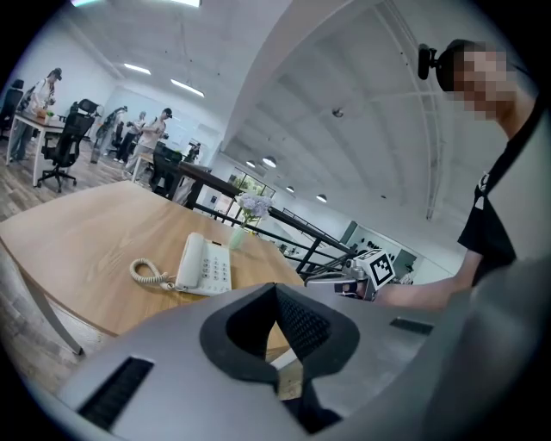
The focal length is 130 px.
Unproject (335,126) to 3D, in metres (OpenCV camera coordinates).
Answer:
(1.562, -2.449, 2.741)

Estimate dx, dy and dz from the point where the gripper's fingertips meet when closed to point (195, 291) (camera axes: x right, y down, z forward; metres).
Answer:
(-0.218, 0.133, 0.178)

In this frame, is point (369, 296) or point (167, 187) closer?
point (369, 296)

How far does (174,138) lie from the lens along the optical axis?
354.0cm

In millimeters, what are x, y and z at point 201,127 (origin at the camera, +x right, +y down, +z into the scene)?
(-2844, -3611, 4008)

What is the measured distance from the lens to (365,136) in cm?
248.0

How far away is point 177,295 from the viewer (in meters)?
0.258

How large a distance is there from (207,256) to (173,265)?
0.376 ft

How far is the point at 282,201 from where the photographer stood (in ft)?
21.898

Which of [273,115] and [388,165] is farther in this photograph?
[273,115]

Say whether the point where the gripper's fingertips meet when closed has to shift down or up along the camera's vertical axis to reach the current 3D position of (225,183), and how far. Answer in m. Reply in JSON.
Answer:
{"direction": "up", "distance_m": 0.320}

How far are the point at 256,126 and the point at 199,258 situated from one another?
513.4cm

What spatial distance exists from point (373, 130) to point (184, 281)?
3.798 m

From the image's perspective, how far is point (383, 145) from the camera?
235.5cm

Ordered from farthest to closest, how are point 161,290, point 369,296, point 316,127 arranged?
point 316,127 > point 161,290 > point 369,296

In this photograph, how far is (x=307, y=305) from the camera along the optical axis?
2.89 inches

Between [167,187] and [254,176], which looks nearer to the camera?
[167,187]

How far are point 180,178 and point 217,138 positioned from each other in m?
5.087

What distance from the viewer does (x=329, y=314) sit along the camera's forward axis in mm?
61

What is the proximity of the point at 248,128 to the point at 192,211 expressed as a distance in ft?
16.243

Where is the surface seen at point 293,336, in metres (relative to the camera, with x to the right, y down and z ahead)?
(0.014, 0.085, 0.077)

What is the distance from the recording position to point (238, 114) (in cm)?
212.6

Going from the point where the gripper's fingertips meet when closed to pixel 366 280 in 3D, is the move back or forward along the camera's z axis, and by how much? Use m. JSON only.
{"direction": "forward", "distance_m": 0.108}

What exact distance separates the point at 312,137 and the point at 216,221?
13.278 feet

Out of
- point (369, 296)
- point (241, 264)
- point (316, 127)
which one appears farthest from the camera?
point (316, 127)

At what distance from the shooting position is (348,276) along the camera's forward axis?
10.10 inches

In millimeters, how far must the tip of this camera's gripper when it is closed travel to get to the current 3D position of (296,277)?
693
